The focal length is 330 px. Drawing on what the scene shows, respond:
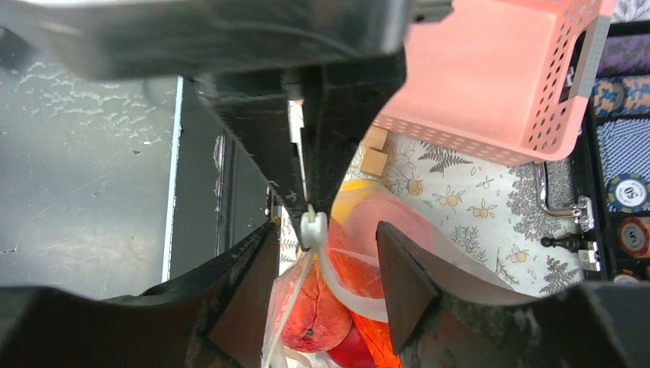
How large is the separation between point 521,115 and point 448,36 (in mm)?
127

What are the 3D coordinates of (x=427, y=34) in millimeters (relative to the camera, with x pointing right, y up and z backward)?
(120, 186, -400)

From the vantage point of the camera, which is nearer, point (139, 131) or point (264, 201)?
point (264, 201)

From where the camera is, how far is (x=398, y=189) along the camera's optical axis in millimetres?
382

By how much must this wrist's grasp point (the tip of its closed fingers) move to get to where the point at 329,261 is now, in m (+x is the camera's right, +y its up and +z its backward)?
(0.001, -0.018, -0.013)

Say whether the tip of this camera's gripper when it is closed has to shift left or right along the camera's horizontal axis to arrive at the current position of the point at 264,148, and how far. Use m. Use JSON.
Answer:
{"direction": "left", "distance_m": 0.021}

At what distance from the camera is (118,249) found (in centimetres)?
41.0

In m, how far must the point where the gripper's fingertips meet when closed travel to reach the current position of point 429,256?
0.056

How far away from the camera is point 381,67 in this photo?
0.084 m

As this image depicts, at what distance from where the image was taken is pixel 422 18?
93 millimetres

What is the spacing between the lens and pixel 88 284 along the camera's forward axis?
1.342 ft

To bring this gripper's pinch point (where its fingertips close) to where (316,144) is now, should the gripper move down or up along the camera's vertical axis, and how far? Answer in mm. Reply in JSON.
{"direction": "up", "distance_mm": 34}

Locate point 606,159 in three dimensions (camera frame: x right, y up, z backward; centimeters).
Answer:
(28.6, 3.0, -33.7)

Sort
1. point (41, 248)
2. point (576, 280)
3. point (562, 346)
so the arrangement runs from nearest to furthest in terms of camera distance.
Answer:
1. point (562, 346)
2. point (576, 280)
3. point (41, 248)

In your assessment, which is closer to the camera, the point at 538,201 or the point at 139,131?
the point at 538,201

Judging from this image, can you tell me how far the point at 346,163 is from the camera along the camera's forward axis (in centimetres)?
13.2

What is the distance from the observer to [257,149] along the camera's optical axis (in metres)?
0.112

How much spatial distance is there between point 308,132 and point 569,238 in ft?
1.151

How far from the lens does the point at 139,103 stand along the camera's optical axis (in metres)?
0.431

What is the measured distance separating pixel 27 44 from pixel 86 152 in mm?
191

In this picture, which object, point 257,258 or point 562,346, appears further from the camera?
point 257,258

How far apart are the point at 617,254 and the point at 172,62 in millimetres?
431

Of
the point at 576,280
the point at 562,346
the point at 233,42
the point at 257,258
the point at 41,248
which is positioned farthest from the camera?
the point at 41,248

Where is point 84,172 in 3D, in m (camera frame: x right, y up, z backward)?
(-0.318, 0.021, -0.429)

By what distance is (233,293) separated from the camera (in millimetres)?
80

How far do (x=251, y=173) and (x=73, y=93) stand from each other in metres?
0.279

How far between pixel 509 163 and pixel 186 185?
0.375 meters
